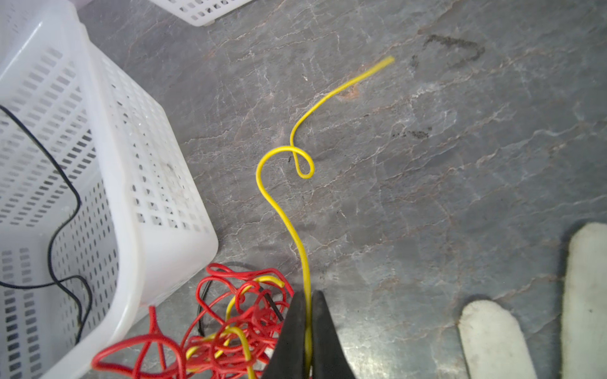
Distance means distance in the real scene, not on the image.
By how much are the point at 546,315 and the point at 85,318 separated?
42.4 cm

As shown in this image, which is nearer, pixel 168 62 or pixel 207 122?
pixel 207 122

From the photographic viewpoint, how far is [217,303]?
0.659 ft

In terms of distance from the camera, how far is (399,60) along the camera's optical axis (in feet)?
0.580

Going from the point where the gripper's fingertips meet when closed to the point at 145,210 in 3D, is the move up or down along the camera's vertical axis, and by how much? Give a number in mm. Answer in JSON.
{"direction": "up", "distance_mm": 35}

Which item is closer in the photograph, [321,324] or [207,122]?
[321,324]

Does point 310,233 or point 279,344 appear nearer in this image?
point 279,344

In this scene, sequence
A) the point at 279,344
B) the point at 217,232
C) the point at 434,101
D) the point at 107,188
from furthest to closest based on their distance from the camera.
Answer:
the point at 217,232
the point at 434,101
the point at 107,188
the point at 279,344

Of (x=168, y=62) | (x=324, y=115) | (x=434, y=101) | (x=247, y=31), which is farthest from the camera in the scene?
(x=168, y=62)

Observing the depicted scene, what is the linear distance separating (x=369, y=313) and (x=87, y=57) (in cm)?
25.5

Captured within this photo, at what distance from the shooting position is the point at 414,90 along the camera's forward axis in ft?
0.554

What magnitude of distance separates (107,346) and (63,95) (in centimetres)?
25.3

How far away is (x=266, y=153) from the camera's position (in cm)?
20.7

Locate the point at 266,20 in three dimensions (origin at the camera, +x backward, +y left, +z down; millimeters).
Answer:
(-232, 44, -165)

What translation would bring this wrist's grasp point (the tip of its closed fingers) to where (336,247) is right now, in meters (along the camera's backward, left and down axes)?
(-0.077, -0.025, -0.001)

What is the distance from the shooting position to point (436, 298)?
145 millimetres

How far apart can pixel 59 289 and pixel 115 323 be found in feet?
1.005

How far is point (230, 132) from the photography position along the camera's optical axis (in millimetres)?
226

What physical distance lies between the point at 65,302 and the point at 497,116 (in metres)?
0.492

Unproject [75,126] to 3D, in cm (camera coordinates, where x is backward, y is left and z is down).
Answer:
(-24.3, 26.4, -5.9)

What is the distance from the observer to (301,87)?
8.05 inches

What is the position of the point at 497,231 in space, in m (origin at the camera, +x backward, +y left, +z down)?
(-0.139, -0.124, 0.031)

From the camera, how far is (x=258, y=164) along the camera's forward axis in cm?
20.8

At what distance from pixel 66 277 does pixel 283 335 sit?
376mm

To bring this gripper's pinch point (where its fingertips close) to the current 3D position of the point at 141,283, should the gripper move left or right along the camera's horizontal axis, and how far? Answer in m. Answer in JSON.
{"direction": "left", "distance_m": 0.076}

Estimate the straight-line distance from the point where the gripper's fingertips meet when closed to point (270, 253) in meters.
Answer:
0.102

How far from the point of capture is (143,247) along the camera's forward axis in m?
0.103
